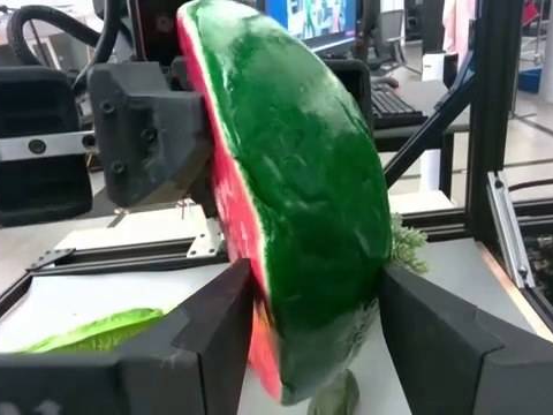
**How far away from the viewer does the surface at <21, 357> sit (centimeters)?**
around 3.5 cm

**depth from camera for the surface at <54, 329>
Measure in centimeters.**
around 51.4 cm

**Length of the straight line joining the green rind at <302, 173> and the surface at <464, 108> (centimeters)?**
around 47.5 cm

